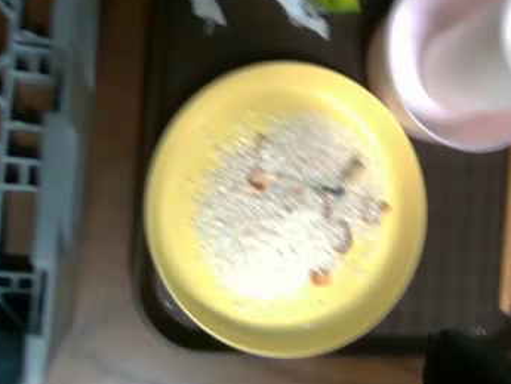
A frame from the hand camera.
> Taking max over x of the image's centre point and the textured dark brown tray at pixel <476, 292>, which would be picked, the object or the centre?
The object
> Which way does the textured dark brown tray at pixel <476, 292> travel if it's shoved inward, toward the photo's middle, right or left?
Left
